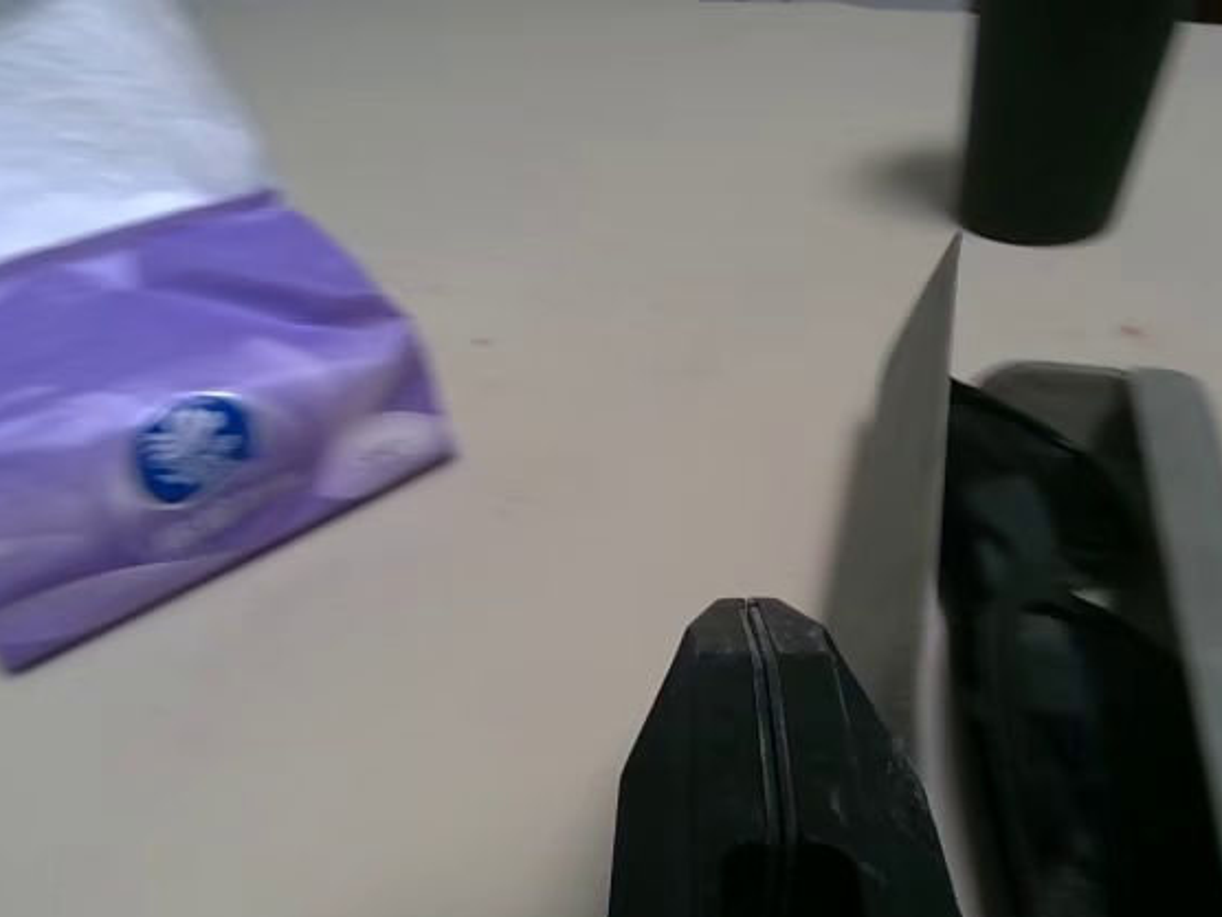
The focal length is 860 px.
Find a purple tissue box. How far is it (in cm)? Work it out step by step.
Pixel: (187, 385)
Edges: (78, 244), (233, 565)
Size in pixels = sqrt((233 - 78)^2 + (565 - 244)^2) = 356 px
Actual size ≈ 8.2 cm
Distance = focal length * actual size / size in pixels = 860 * 8.2 / 356 = 19.8 cm
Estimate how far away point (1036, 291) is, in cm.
29.3
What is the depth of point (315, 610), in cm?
20.2
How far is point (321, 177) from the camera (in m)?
0.43
